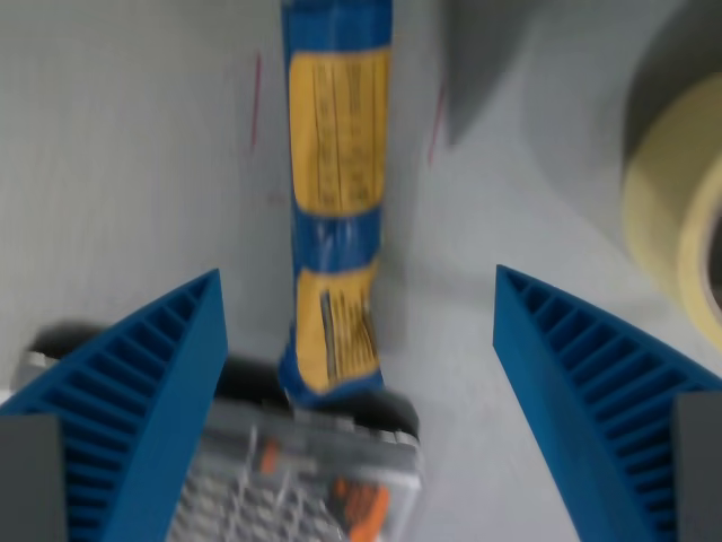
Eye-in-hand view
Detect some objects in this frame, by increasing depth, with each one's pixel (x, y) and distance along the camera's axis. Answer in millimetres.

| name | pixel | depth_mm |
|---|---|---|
| blue and yellow tube | [337, 52] | 202 |
| masking tape roll | [672, 199] | 222 |

